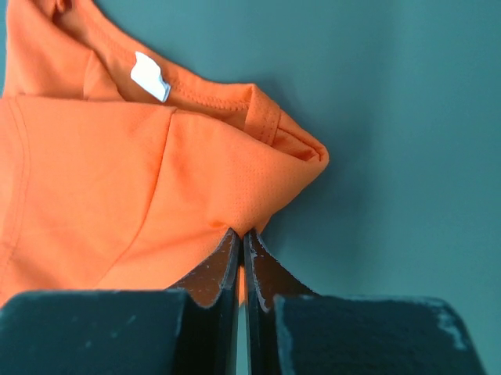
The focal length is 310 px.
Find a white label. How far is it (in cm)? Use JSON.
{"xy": [149, 76], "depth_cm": 16.7}
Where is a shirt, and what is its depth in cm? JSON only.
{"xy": [118, 180], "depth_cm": 17.7}
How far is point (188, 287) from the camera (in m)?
0.078
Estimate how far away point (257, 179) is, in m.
0.133
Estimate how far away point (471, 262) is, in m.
0.126
